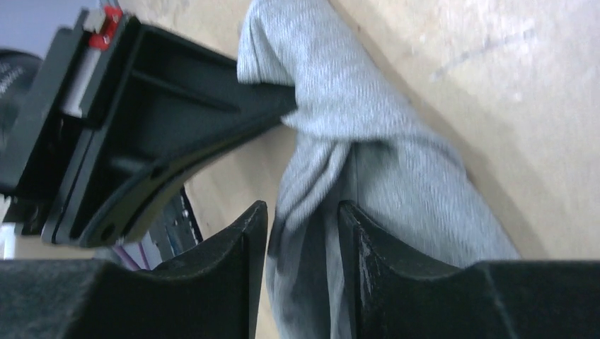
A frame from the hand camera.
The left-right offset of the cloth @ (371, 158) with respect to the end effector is 3.0 cm to the right.
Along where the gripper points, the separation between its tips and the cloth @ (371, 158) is 0.6 cm.
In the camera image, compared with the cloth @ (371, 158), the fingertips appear lower.
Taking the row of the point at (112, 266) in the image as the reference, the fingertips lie above it.
